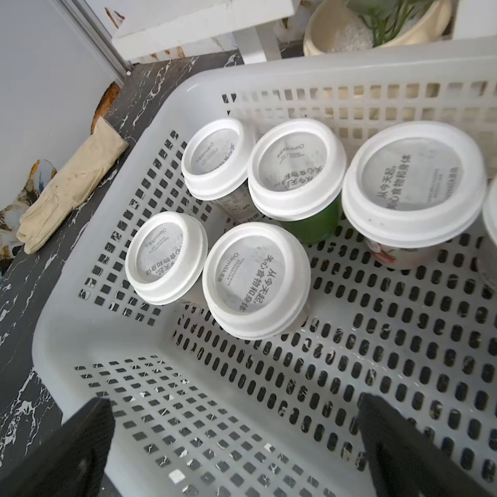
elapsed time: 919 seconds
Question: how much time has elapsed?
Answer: 919 seconds have elapsed.

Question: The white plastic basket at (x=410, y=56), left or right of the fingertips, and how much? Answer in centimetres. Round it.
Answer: I'd say 10 cm right.

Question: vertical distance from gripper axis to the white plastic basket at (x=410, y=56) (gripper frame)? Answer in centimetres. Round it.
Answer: 11 cm up relative to the gripper axis.

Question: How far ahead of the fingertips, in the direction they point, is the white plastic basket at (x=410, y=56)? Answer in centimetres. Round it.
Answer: It's 13 cm.

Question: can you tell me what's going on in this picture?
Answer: a white plastic basket holding several tubs with white lids sits on a dark marbled surface, with a beige glove-like item off to the left and a plant pot behind.

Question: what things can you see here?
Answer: there's a white basket, some white-lidded tubs, a beige glove-like item, a potted plant and a dark marbled surface.

